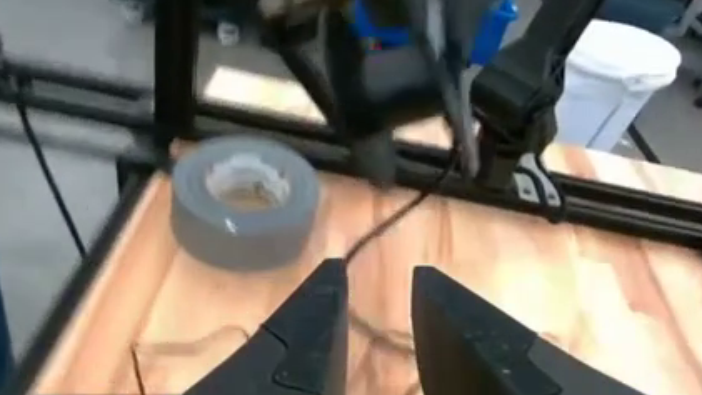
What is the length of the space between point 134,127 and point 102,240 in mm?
163

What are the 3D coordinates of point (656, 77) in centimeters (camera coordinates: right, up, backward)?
(91.0, 35.8, -163.1)

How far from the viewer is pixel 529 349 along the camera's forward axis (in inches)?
2.81

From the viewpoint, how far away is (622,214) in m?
0.65

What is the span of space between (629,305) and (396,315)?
251mm

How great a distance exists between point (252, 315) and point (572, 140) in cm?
163.0

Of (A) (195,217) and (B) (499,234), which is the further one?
(B) (499,234)

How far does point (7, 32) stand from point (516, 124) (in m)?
2.29

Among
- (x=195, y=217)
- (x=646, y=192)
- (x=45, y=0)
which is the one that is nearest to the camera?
(x=195, y=217)

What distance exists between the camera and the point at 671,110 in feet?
9.86

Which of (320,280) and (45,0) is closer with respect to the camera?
(320,280)

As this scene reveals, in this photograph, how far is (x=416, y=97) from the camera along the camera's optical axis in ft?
0.57

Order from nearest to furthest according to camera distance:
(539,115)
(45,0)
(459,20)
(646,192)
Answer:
(459,20) < (539,115) < (646,192) < (45,0)

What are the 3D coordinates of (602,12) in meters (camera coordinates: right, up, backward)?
(1.142, 0.841, -2.472)

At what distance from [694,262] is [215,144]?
1.809ft

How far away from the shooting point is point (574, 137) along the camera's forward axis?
5.934ft

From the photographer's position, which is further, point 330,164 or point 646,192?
point 646,192

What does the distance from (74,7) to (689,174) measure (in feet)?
8.27

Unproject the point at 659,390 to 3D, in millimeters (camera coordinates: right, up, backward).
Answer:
(266, -167, -474)

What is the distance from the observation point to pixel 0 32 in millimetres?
2109

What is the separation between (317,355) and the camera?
68 millimetres

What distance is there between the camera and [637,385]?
0.47 m

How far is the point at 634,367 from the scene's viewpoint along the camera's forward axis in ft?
1.60
